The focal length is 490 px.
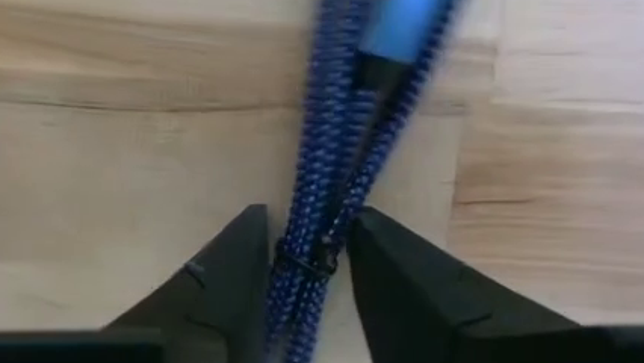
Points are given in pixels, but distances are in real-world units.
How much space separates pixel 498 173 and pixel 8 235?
0.103 meters

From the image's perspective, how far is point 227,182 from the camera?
0.100 metres

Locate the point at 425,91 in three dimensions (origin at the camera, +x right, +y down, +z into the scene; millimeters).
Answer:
(19, -17, 95)

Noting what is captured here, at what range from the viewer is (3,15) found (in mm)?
87

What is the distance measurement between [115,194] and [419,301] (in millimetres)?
64

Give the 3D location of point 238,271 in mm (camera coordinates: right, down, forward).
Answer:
(-13, 13, 74)

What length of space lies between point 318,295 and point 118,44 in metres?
0.063

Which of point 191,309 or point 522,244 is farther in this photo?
point 522,244

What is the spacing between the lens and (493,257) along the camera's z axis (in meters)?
0.108

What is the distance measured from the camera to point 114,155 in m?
0.096

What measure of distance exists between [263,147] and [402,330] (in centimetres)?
4.3

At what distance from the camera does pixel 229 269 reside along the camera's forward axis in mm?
74

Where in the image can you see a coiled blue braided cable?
(352, 118)

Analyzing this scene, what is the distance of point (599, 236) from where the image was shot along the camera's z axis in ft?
0.355

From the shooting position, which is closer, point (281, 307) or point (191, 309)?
point (191, 309)

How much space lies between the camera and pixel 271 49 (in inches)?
3.68

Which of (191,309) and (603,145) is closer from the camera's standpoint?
(191,309)

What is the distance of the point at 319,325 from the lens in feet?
0.349
